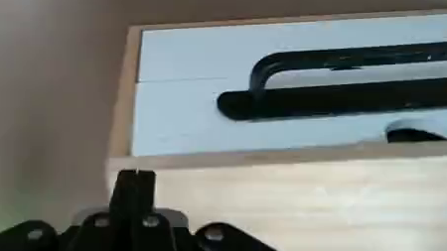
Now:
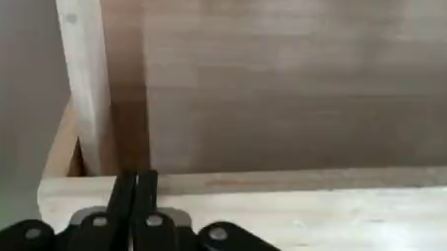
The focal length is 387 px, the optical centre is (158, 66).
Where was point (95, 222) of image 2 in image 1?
on the gripper
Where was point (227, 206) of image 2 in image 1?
[262, 176]
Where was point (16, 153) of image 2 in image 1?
[49, 155]
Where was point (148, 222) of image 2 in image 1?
on the gripper
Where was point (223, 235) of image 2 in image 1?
on the gripper
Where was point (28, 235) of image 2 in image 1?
on the gripper
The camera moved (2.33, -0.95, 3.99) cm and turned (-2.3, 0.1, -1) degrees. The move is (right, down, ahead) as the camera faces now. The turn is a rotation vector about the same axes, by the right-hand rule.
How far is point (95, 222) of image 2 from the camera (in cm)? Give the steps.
Match in image 1: it moves with the camera, so can't triangulate
Estimated depth ≈ 10.8 cm
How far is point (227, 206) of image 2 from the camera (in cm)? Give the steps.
Match in image 1: (262, 176)
Lens distortion: small
With the camera's turn undone = (262, 176) rotated by (2.3, -0.1, 1) degrees = (258, 161)
Parallax in y = 161 − 206 = -45 px
Pixels from centre = 161 − 66 = 95 px
Depth = (focal length × move down − pixels from centre × move ahead) ÷ parallax = (387 × (-0.95) − 95 × 3.99) ÷ (-45) = (-367.65 − 379.05) ÷ (-45) = -746.7 ÷ (-45) = 16.6 cm
